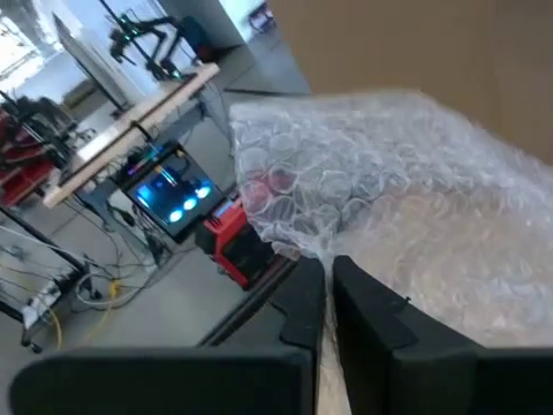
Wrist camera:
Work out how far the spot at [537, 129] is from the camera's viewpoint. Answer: 34 cm
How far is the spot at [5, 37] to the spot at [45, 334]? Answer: 286 cm
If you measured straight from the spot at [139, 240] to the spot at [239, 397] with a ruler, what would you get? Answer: 262 cm
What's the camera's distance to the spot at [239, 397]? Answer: 4 cm
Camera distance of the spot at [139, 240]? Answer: 249 cm
